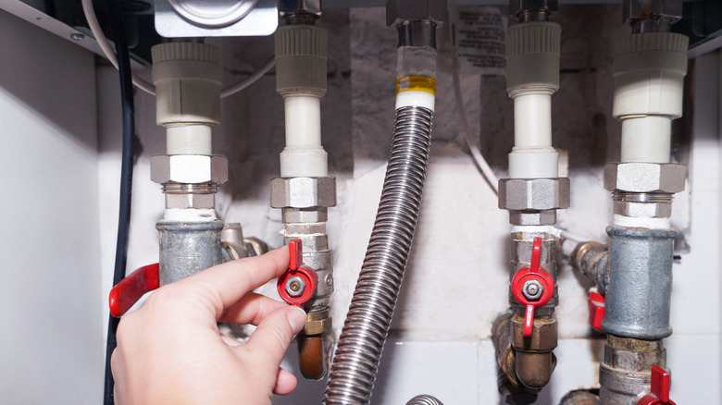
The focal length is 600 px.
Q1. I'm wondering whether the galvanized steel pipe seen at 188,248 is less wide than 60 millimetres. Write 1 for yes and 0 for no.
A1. 1

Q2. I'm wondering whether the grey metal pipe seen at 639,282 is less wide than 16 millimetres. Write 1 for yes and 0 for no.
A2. 0

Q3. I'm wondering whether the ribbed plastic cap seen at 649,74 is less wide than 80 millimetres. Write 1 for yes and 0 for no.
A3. 1

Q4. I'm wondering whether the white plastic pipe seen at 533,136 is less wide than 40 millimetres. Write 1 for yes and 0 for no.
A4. 1

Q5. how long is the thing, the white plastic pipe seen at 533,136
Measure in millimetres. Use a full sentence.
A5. The physical length of the white plastic pipe seen at 533,136 comes to roughly 47 millimetres.

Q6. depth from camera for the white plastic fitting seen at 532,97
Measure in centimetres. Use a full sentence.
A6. The camera is separated from the white plastic fitting seen at 532,97 by 31.7 centimetres.

